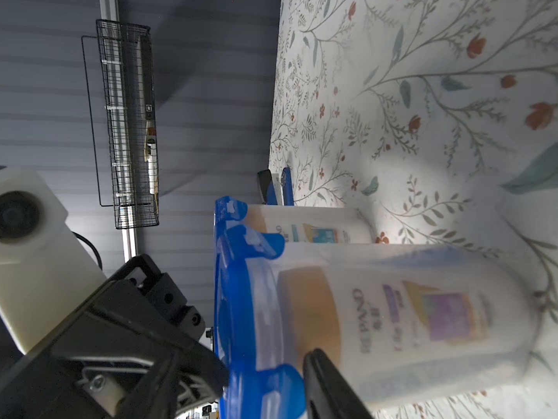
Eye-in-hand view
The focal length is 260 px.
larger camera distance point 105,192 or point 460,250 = Point 105,192.
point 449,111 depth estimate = 0.188 meters.
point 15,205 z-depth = 0.094 meters.
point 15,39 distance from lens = 0.496 meters.
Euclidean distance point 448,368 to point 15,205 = 0.196 meters.
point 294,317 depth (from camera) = 0.105 meters.
